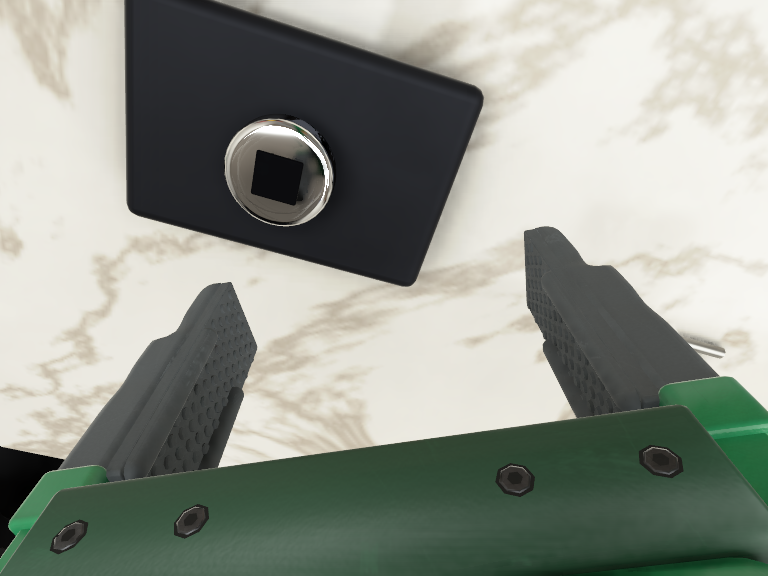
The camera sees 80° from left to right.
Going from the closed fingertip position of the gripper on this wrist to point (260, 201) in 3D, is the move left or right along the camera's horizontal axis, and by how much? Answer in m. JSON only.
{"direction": "left", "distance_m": 0.054}

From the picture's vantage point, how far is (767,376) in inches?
12.69

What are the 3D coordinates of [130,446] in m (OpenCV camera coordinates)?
(-0.051, 0.032, 0.091)

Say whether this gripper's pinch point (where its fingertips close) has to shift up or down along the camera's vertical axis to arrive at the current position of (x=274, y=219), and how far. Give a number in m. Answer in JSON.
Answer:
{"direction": "up", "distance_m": 0.033}

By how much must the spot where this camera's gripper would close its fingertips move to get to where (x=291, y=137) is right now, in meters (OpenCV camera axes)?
(-0.037, -0.063, 0.034)

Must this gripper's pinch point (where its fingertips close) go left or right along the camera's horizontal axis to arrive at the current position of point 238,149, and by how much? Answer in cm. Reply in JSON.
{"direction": "left", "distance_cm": 6.0}

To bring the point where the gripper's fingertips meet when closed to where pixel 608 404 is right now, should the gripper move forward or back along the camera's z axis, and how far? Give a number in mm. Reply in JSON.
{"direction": "back", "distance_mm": 61}

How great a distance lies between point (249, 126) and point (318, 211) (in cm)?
4.5

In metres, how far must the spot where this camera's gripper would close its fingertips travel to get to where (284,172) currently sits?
0.08

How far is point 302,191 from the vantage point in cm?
19.9

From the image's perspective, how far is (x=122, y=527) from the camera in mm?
63

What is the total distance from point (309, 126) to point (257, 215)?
0.150 ft

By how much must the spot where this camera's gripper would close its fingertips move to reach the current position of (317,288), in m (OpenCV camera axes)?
(-0.042, -0.001, 0.144)

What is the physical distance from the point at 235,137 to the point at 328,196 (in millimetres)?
45

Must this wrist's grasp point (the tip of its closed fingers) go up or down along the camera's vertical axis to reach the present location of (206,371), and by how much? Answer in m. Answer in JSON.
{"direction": "down", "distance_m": 0.021}

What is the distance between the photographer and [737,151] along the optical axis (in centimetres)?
24.3

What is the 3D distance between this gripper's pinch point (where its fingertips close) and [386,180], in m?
0.09

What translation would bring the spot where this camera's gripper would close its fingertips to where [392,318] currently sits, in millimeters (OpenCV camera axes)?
(7, 19, 154)

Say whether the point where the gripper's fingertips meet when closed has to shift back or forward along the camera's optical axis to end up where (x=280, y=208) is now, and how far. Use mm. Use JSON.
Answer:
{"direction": "forward", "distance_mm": 50}

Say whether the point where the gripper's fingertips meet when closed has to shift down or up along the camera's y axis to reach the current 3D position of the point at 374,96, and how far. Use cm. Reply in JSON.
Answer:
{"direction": "up", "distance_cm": 8.7}
